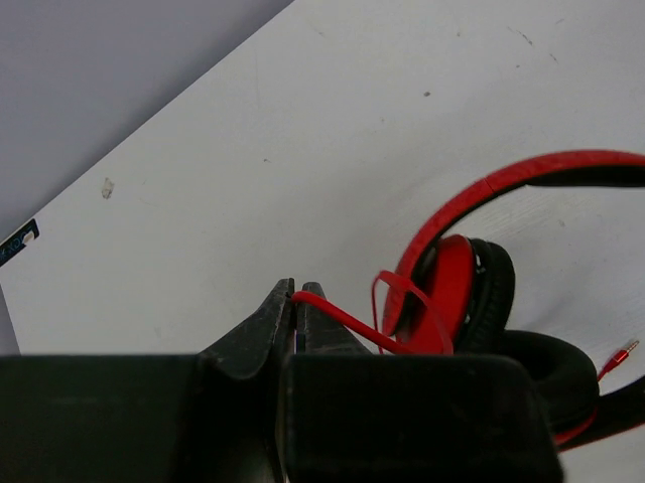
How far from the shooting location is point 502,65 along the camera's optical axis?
1.371 feet

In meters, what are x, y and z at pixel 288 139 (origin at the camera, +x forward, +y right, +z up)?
(0.498, -0.033, 0.134)

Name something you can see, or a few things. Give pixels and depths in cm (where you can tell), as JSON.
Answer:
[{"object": "thin red cord", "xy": [348, 320]}, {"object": "ear cup", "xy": [455, 293], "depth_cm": 21.9}]

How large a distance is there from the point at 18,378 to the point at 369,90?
484 millimetres

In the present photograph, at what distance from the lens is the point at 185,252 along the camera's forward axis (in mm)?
535

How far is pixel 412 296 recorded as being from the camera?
23.2 centimetres

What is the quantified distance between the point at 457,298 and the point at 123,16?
18.31 inches

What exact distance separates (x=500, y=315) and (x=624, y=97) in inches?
12.34

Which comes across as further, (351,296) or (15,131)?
(15,131)

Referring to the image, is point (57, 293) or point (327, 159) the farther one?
point (57, 293)

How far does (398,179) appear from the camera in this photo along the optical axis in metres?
0.444

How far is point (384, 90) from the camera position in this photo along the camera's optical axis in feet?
1.512

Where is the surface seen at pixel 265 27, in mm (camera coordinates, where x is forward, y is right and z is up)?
(527, -66, 293)

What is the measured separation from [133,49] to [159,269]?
11.06 inches

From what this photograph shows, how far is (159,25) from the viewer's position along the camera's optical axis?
1.536 feet

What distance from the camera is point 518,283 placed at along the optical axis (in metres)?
0.392

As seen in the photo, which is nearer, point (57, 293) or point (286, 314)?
point (286, 314)

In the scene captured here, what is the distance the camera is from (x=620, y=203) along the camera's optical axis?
1.209 ft
